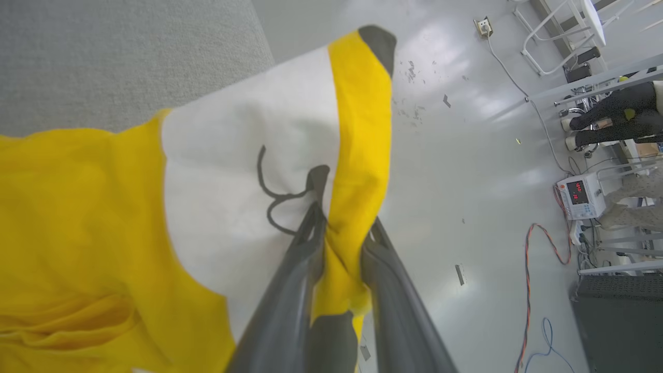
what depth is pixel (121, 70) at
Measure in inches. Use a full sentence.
Measured from the camera, pixel (121, 70) is 7.6 inches away.
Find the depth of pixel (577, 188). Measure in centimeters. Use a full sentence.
In camera coordinates, pixel (577, 188) has a depth of 131.5 centimeters.
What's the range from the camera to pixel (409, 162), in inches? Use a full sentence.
Pixel (409, 162) lies at roughly 29.8 inches from the camera.
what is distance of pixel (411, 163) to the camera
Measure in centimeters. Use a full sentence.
The camera is separated from pixel (411, 163) by 75.7 centimeters.
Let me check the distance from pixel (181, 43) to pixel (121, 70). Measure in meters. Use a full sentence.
The 3D distance between pixel (181, 43) and pixel (121, 70) comes to 0.067 meters.
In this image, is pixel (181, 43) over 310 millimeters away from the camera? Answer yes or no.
no
